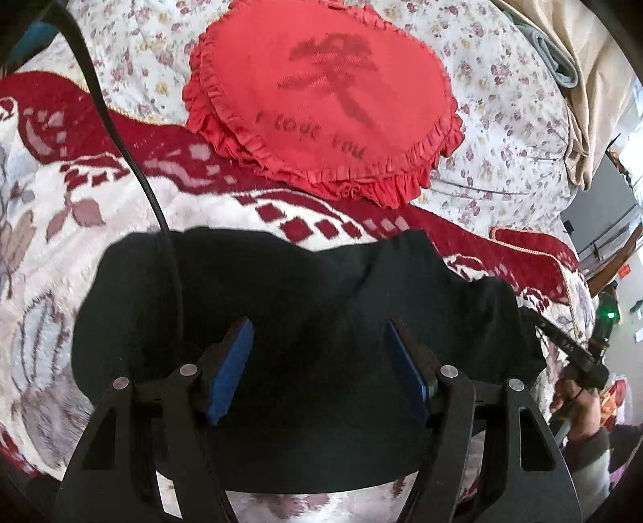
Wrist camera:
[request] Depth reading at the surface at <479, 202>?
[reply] Its depth is about 47.3 cm.
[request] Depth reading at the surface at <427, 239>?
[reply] Its depth is about 23.8 cm.
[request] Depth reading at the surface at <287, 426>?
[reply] Its depth is about 11.8 cm.
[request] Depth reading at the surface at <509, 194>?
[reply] Its depth is about 47.1 cm.
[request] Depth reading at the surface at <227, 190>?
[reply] Its depth is about 22.4 cm.
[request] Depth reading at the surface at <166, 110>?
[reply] Its depth is about 27.3 cm.
